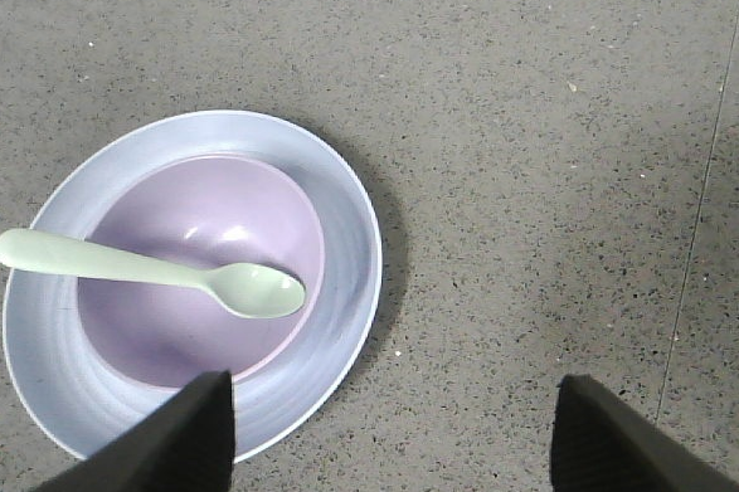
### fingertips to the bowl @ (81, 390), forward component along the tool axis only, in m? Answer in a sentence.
The approach depth from the fingertips to the bowl @ (81, 390) is about 0.207 meters.

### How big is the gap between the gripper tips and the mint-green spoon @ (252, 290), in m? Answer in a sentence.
From the fingertips, the distance to the mint-green spoon @ (252, 290) comes to 0.255 meters.

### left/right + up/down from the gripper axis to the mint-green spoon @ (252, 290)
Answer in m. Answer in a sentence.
Aligning the claw with the mint-green spoon @ (252, 290) in the gripper's frame takes 0.083 meters to the left and 0.073 meters down.

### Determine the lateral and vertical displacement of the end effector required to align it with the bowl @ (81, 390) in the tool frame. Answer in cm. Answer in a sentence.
The alignment correction needed for the bowl @ (81, 390) in the tool frame is 18.0 centimeters to the left and 12.5 centimeters down.

